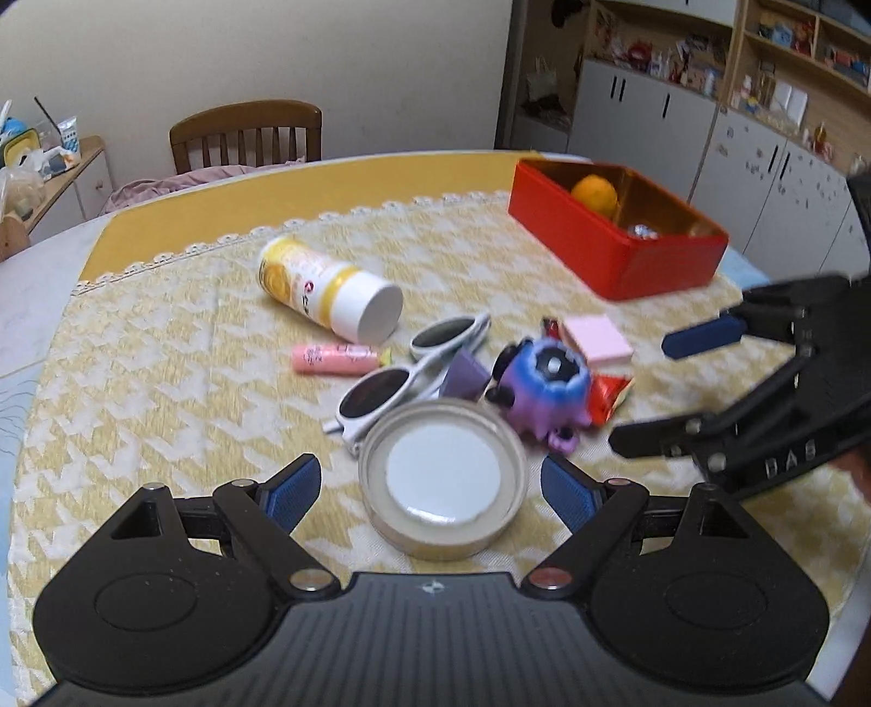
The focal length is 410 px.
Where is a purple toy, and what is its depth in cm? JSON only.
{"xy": [539, 391], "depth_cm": 19.1}
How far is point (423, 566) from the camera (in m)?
0.167
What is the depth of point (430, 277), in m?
0.325
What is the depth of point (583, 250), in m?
0.329
